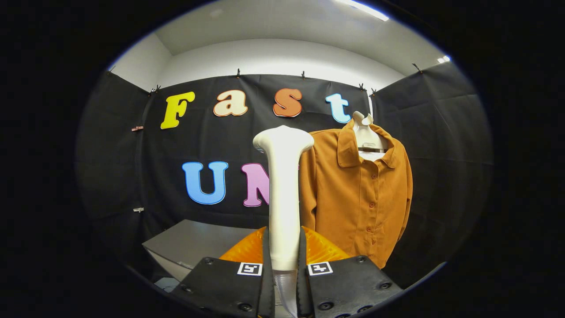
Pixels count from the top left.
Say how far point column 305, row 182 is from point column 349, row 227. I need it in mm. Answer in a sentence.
A straight line from point column 305, row 182 to point column 349, row 227 would be 219 millimetres long.

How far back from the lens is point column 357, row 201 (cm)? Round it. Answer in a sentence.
Relative to the camera, point column 357, row 201 sits at a depth of 38 centimetres.

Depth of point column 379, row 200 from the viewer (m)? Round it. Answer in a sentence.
The camera sees point column 379, row 200 at a depth of 0.38 metres.

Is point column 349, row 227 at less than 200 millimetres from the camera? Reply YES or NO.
NO

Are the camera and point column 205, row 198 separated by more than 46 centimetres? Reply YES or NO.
YES

